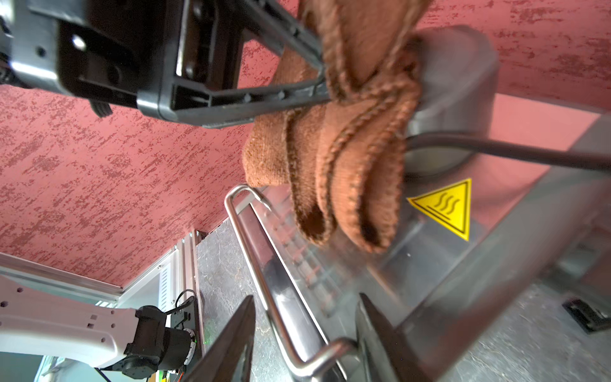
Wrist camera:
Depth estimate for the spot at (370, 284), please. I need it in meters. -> 0.107 meters.
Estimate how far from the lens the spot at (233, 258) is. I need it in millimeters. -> 535 millimeters.
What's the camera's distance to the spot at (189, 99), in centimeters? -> 9.0 centimeters.
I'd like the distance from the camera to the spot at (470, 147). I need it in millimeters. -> 97 millimeters.
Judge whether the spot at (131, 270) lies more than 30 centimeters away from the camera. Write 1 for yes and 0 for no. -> 1
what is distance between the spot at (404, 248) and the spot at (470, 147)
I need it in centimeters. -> 5.3 centimeters.
